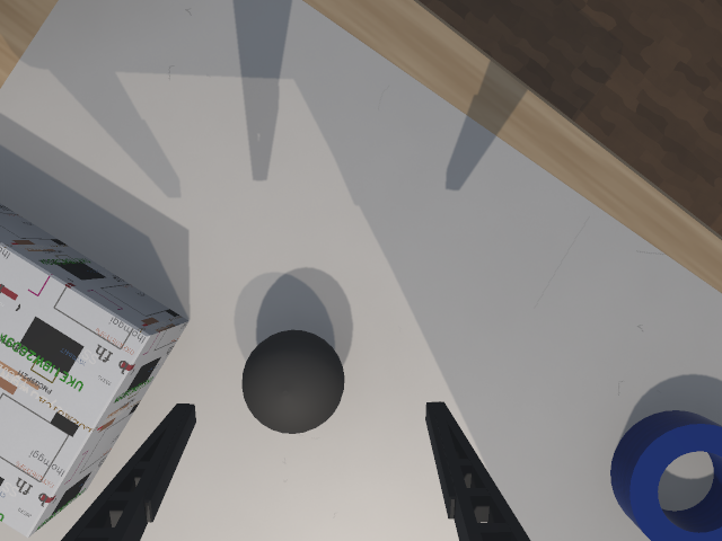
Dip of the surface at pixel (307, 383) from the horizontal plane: 24 degrees
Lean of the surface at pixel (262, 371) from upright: 54 degrees
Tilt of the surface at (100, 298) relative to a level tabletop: 89 degrees
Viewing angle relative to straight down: 3 degrees
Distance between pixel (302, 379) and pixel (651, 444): 13.7 cm
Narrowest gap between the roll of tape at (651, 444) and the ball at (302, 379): 11.7 cm
